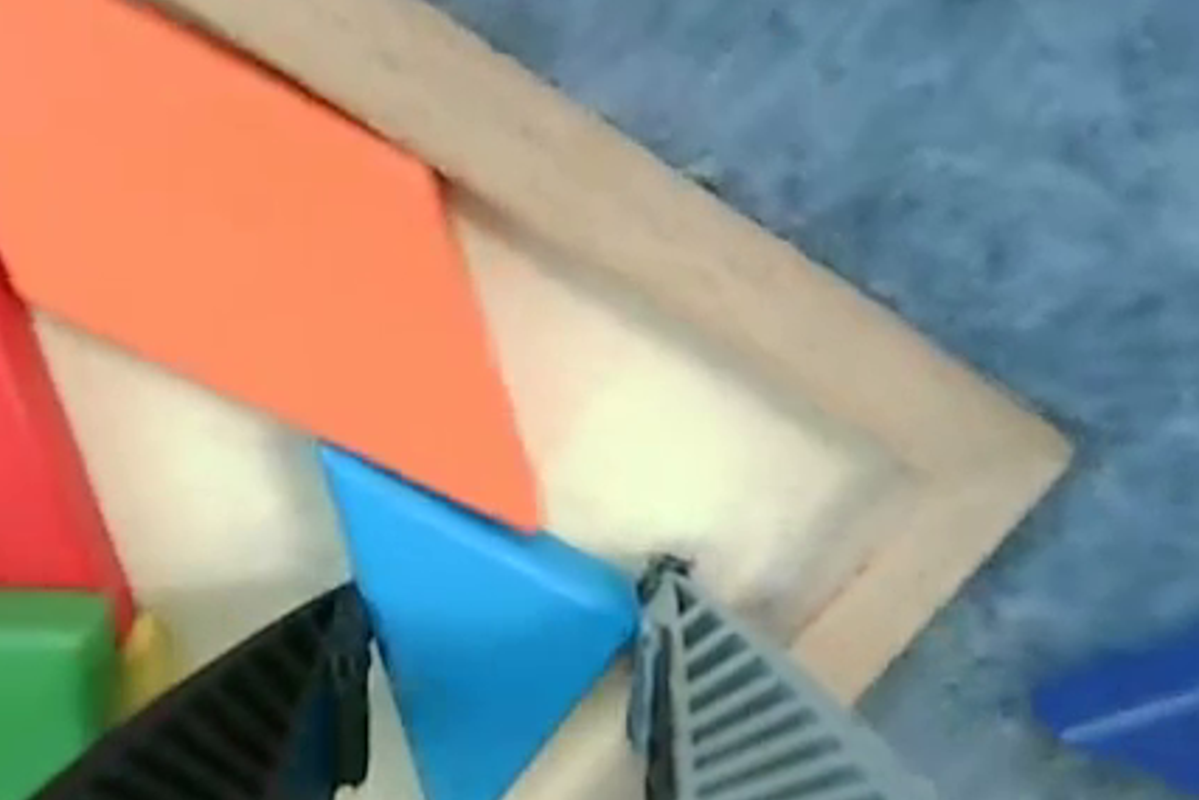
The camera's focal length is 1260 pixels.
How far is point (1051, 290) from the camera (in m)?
0.106
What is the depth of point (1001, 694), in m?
0.124
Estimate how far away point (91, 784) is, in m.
0.092
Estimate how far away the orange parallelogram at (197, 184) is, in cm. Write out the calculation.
Real size ≈ 2.6 cm
Edges: (118, 340), (259, 66)
Size in pixels = √((259 - 118)² + (340 - 66)²) = 308 px
Distance = focal length × real size / size in pixels = 1260 × 2.6 / 308 = 10.6 cm
